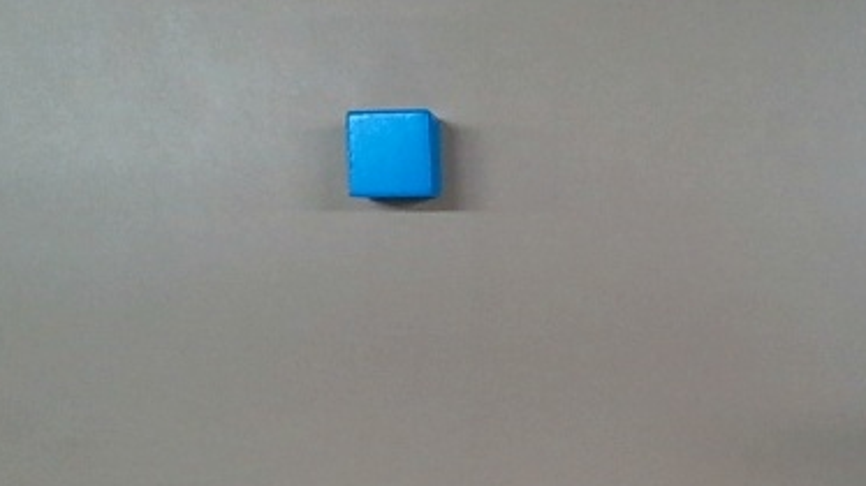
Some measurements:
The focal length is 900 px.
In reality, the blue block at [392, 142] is 5.4 centimeters wide.
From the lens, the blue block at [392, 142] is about 52.0 centimeters away.
